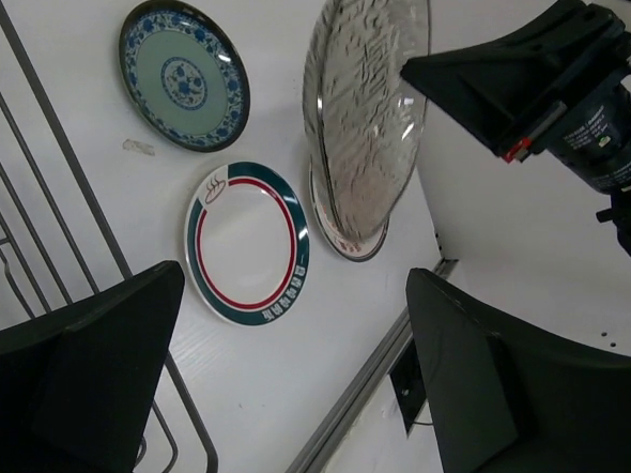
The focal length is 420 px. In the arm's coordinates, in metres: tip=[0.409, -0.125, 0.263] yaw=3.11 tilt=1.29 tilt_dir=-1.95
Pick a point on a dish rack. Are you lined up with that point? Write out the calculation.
Dish rack: pixel (5, 246)
Where the gripper would land if lowered straight down: (45, 301)
Offset right in the picture ≈ -0.030 m
Offset up in the picture ≈ 0.036 m
Picture right, in the arm's axes = (cos(yaw), sin(yaw)) = (cos(3.11), sin(3.11)) = (-1.000, 0.032)
Picture up, in the arm's axes = (-sin(yaw), cos(yaw)) = (-0.032, -1.000)
Move = offset right × picture right + offset up × picture up = -0.030 × (-1.000, 0.032) + 0.036 × (-0.032, -1.000) = (0.029, -0.037) m
New position = tip + move = (0.409, -0.125) + (0.029, -0.037) = (0.438, -0.162) m
Length of the move = √(0.029² + (-0.037)²) = 0.047 m
Lined up (within 0.02 m)? 0.047 ≥ 0.02, so no
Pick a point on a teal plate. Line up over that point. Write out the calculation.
Teal plate: pixel (184, 75)
Where the gripper would land if lowered straight down: (45, 301)
Offset right in the picture ≈ 0.090 m
Offset up in the picture ≈ 0.230 m
Picture right, in the arm's axes = (cos(yaw), sin(yaw)) = (cos(3.11), sin(3.11)) = (-1.000, 0.032)
Picture up, in the arm's axes = (-sin(yaw), cos(yaw)) = (-0.032, -1.000)
Move = offset right × picture right + offset up × picture up = 0.090 × (-1.000, 0.032) + 0.230 × (-0.032, -1.000) = (-0.097, -0.227) m
New position = tip + move = (0.409, -0.125) + (-0.097, -0.227) = (0.312, -0.352) m
Length of the move = √((-0.097)² + (-0.227)²) = 0.247 m
Lined up already (within 0.02 m)? 0.247 ≥ 0.02, so no
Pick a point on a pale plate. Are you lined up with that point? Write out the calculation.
Pale plate: pixel (246, 225)
Where the gripper would land if lowered straight down: (45, 301)
Offset right in the picture ≈ 0.187 m
Offset up in the picture ≈ 0.095 m
Picture right, in the arm's axes = (cos(yaw), sin(yaw)) = (cos(3.11), sin(3.11)) = (-1.000, 0.032)
Picture up, in the arm's axes = (-sin(yaw), cos(yaw)) = (-0.032, -1.000)
Move = offset right × picture right + offset up × picture up = 0.187 × (-1.000, 0.032) + 0.095 × (-0.032, -1.000) = (-0.190, -0.089) m
New position = tip + move = (0.409, -0.125) + (-0.190, -0.089) = (0.219, -0.214) m
Length of the move = √((-0.190)² + (-0.089)²) = 0.210 m
Lined up (within 0.02 m)? 0.210 ≥ 0.02, so no
